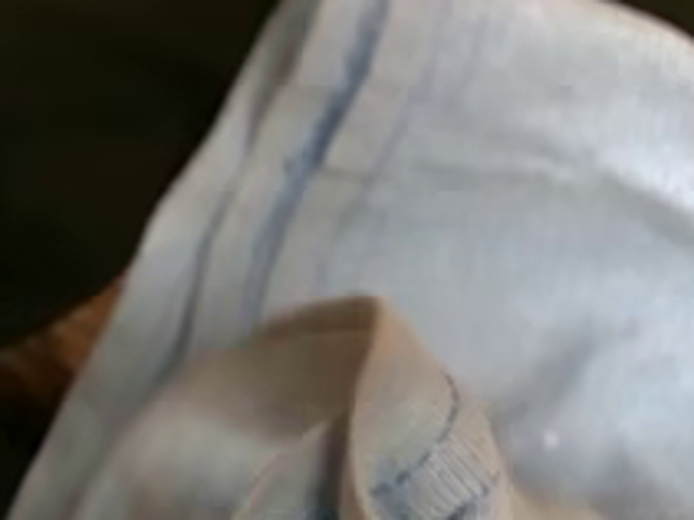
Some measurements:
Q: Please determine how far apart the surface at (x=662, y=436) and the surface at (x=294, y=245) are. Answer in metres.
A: 0.076 meters
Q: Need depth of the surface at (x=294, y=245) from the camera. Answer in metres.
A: 0.182 meters
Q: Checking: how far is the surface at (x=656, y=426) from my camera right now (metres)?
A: 0.193 meters
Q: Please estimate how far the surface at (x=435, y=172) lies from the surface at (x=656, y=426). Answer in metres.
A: 0.063 meters
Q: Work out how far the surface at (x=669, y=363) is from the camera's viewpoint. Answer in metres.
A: 0.191 meters
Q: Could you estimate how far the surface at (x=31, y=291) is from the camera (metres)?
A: 0.192 meters
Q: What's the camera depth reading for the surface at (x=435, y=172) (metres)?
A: 0.180 meters
